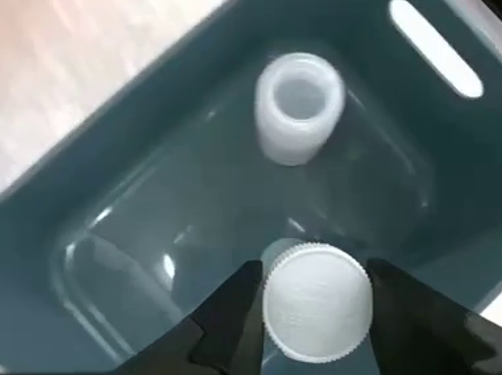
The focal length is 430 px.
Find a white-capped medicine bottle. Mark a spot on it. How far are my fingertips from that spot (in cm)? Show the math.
Where the fingertips would meet: at (322, 284), depth ~ 10.9 cm
White-capped medicine bottle: at (316, 304), depth ~ 8.9 cm
Ahead = object depth - fingertip depth = 8.9 - 10.9 = -2.0 cm
Right of the fingertips ~ -0.3 cm
Down from the fingertips ~ 0.1 cm
Straight-line distance = sqrt(ahead**2 + right**2 + down**2) = sqrt((-2.0)**2 + (-0.3)**2 + 0.1**2) = 2.0 cm
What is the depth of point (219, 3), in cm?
21.9
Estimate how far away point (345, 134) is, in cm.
21.2
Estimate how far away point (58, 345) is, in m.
0.179
